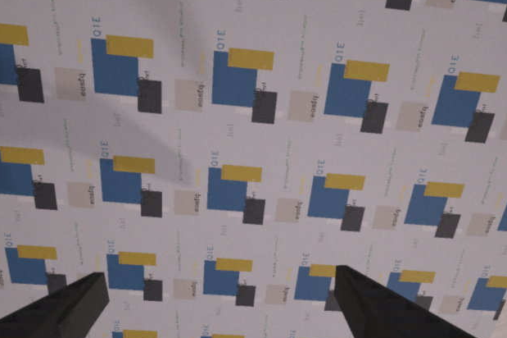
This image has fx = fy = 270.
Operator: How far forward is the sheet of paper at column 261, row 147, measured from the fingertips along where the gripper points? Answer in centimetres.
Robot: 4.6 centimetres more.
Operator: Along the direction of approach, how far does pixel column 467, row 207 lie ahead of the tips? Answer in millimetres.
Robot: Approx. 47 millimetres.
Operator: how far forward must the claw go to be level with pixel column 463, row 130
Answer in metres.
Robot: Estimated 0.046 metres.
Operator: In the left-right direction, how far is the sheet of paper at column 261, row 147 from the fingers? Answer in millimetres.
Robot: Looks like 16 millimetres to the right.
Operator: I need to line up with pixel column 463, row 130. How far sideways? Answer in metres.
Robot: Looks like 0.114 metres to the right.
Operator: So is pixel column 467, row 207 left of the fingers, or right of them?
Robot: Right for pixel column 467, row 207.
